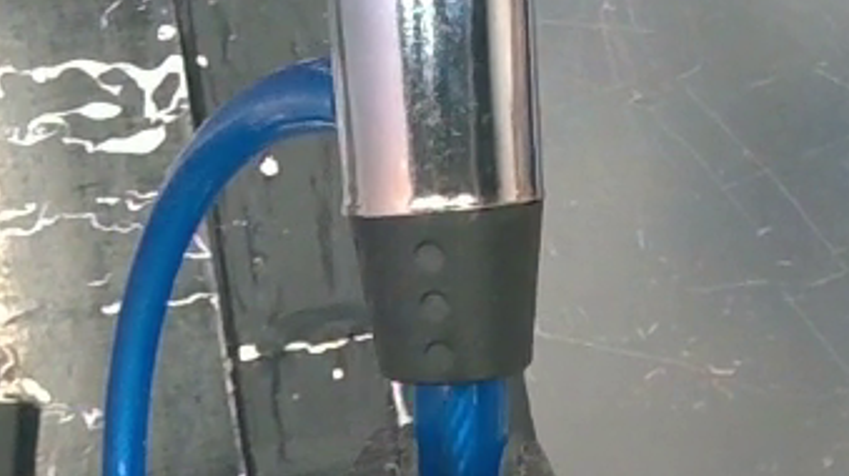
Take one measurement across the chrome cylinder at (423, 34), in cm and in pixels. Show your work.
Actual span ≈ 2.2 cm
Endpoints: (334, 40), (529, 27)
Span in the image = √((529 - 334)² + (40 - 27)²) = 195 px
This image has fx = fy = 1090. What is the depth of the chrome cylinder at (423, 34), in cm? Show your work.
Distance from the camera = focal length · actual span / span in the image = 1090 · 2.2 / 195 = 12.3 cm
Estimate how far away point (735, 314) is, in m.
0.487
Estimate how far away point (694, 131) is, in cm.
49.1
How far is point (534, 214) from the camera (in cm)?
12.9
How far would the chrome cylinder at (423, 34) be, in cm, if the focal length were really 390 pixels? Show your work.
Distance from the camera = focal length · actual span / span in the image = 390 · 2.2 / 195 = 4.4 cm
